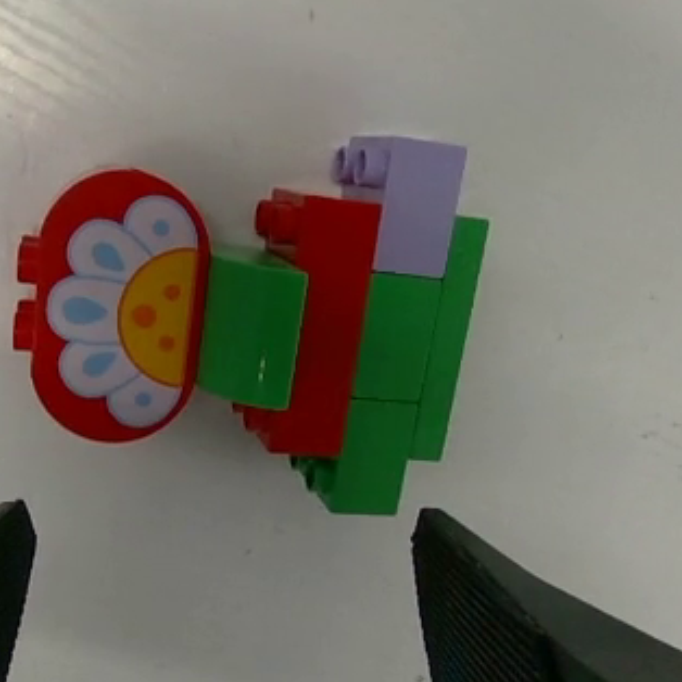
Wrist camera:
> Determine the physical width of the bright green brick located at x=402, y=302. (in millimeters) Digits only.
18
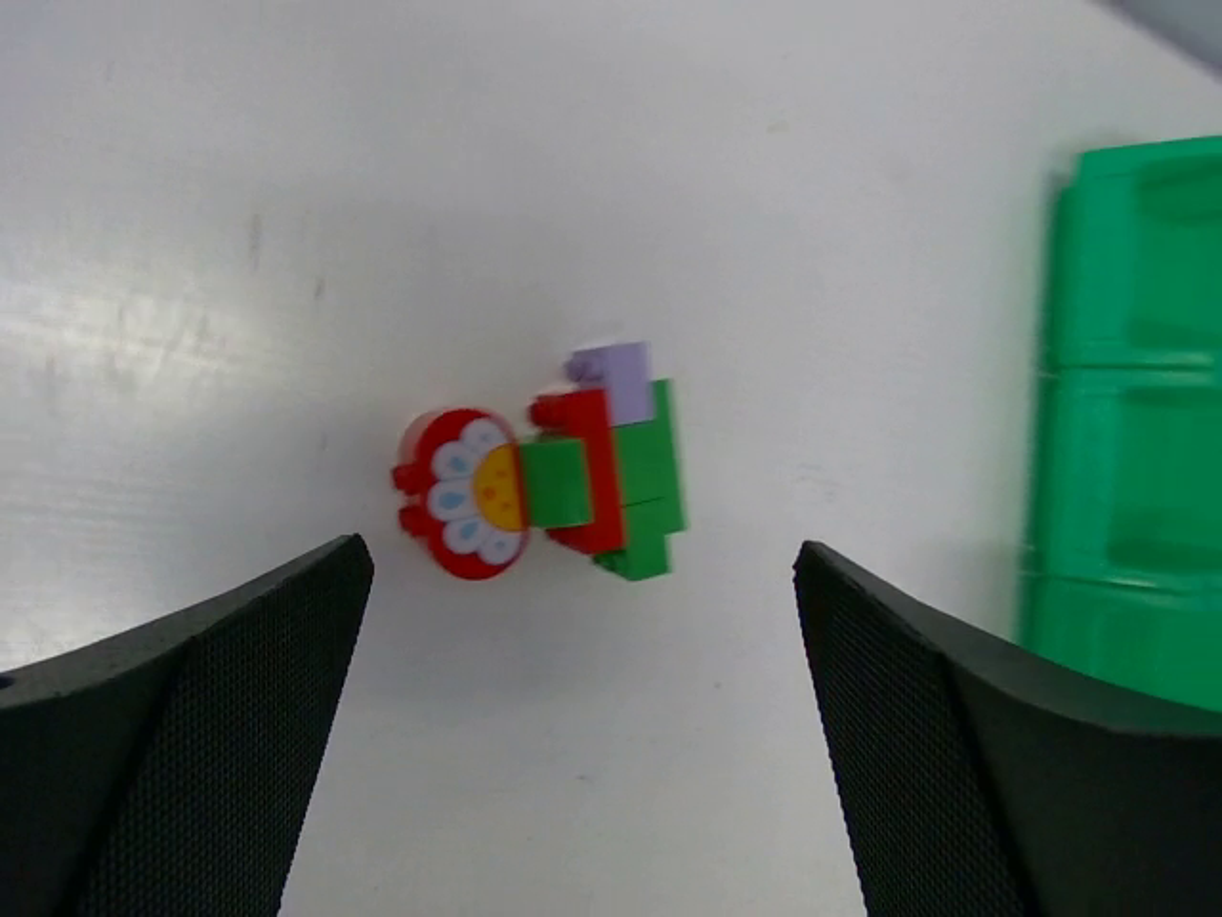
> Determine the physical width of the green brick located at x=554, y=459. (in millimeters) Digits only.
23
